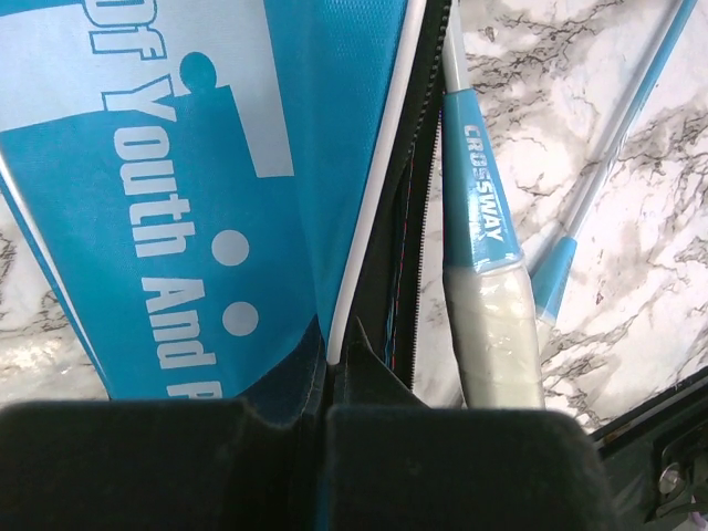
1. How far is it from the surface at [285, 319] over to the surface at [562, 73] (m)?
0.199
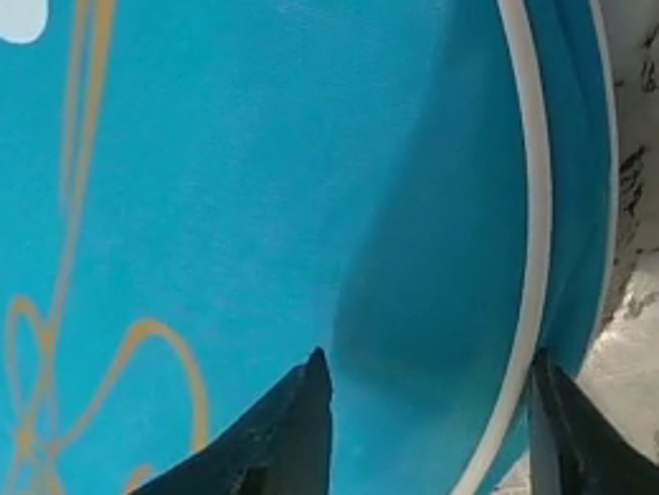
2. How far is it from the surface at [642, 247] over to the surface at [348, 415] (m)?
0.066
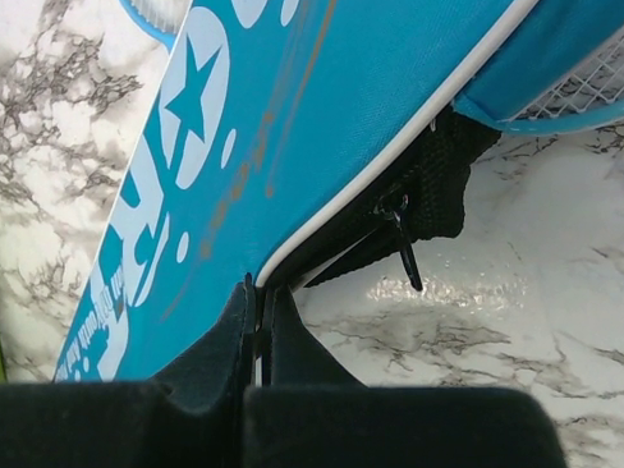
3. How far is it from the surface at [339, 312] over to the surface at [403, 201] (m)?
0.209
